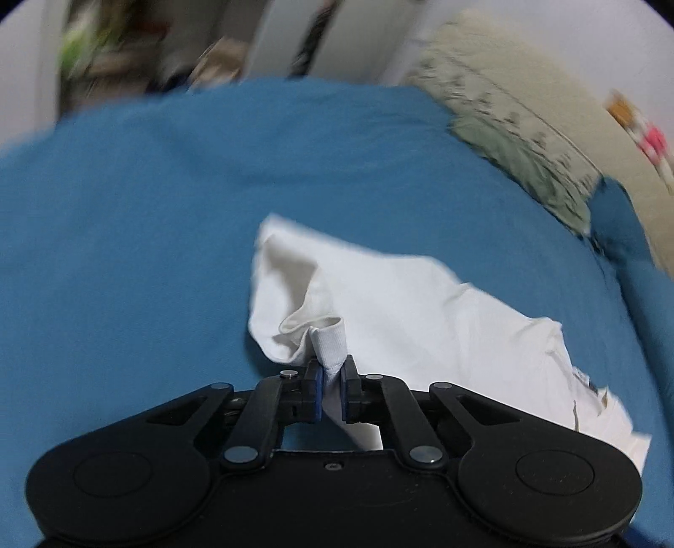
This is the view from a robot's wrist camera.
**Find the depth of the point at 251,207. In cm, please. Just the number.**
26.8

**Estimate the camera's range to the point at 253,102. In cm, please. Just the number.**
41.3

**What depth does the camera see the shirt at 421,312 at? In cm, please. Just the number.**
25.7

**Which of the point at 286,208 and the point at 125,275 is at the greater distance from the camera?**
point at 286,208

